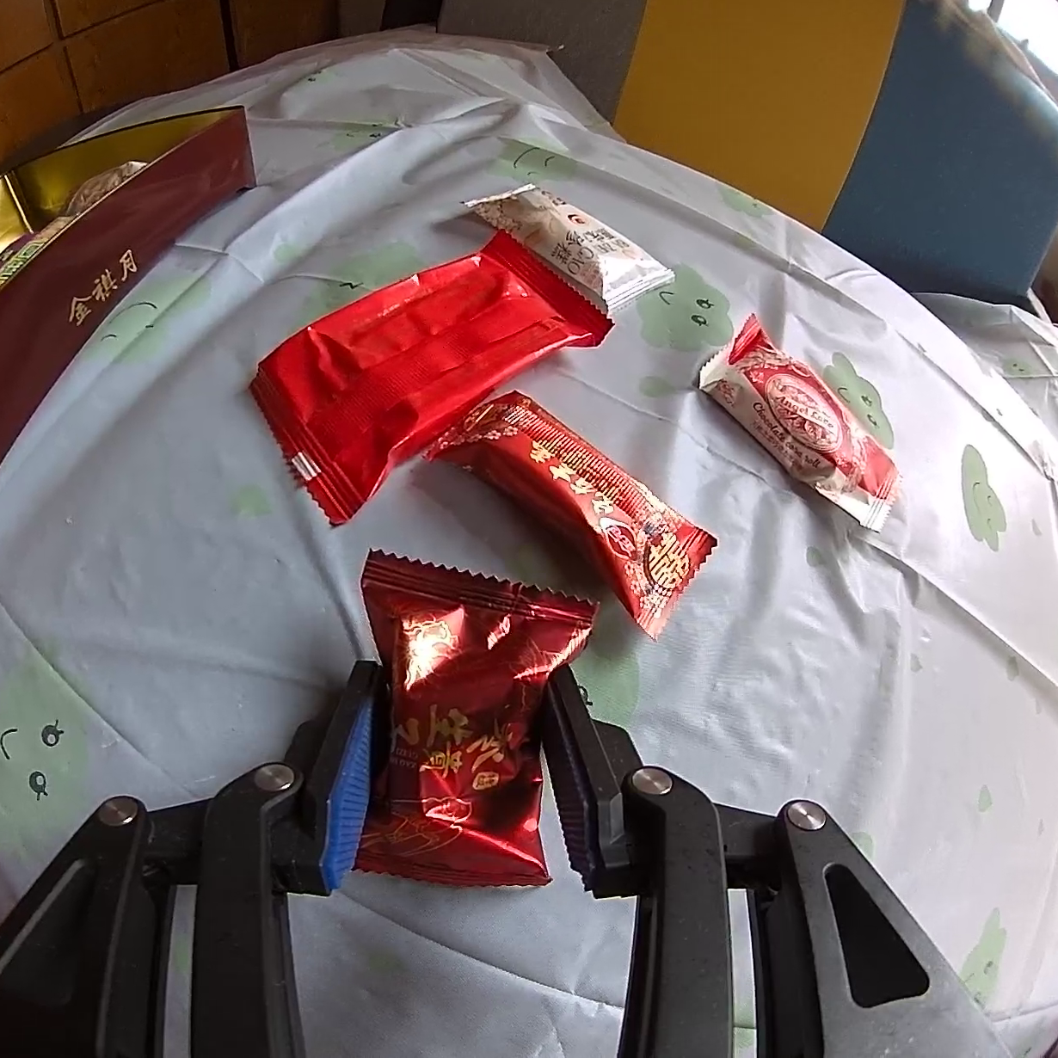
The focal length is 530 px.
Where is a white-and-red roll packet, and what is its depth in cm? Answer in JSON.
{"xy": [804, 427], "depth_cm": 15.7}
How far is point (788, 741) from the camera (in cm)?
12.1
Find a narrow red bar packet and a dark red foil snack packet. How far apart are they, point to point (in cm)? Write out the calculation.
Narrow red bar packet: pixel (585, 508), depth ≈ 13.1 cm
Dark red foil snack packet: pixel (464, 715), depth ≈ 10.0 cm
Difference in the image plane ≈ 5.2 cm
Depth difference = 13.1 − 10.0 = 3.1 cm
Distance = √(difference in the image plane² + depth difference²) = √(5.2² + 3.1²) = 6.1 cm
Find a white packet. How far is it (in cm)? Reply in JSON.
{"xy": [576, 250], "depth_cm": 18.5}
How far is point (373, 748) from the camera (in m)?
0.100
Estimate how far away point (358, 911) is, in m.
0.098
